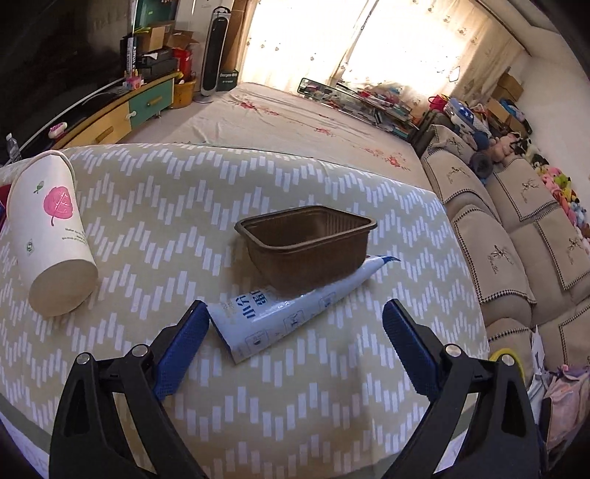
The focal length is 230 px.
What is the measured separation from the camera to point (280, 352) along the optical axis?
120mm

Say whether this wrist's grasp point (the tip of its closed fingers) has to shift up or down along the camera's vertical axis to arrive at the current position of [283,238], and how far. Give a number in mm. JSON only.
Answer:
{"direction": "up", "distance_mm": 38}

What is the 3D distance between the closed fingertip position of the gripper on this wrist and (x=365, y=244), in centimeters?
5.7

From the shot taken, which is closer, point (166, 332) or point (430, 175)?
point (166, 332)

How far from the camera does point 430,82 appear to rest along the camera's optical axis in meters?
1.672

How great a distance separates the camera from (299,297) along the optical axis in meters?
0.125

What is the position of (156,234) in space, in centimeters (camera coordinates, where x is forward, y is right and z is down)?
(13.3, -9.2, -0.6)

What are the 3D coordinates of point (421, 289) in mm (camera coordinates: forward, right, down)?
(176, 114, 41)

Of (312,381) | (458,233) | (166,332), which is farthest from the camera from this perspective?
(458,233)

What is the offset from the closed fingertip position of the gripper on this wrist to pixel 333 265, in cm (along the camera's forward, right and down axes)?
(0.1, 2.4, -2.2)

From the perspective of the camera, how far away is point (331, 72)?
189.3cm

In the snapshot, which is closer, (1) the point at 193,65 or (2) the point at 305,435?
(2) the point at 305,435

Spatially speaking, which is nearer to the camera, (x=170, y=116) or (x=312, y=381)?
(x=312, y=381)

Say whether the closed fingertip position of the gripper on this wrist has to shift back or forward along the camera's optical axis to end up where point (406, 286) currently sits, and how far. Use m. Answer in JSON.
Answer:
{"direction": "forward", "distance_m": 0.042}

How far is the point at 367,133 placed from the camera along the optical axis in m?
1.713

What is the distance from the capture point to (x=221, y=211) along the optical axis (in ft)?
0.496

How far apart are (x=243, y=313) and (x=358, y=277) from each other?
0.256ft

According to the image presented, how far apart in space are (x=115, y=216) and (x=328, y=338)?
0.553 feet

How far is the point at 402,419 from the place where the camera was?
0.110 meters

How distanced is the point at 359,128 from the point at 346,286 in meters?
1.978

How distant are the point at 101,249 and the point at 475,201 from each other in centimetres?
164.6

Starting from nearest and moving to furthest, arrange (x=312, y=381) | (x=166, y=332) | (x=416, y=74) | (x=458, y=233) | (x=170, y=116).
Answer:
(x=166, y=332), (x=312, y=381), (x=458, y=233), (x=170, y=116), (x=416, y=74)

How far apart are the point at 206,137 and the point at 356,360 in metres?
1.276

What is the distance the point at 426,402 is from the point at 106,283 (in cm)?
24.3

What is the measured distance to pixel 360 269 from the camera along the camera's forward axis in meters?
0.147

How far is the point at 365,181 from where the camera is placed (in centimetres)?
19.9

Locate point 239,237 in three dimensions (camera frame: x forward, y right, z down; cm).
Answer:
(15.0, -3.6, -0.4)
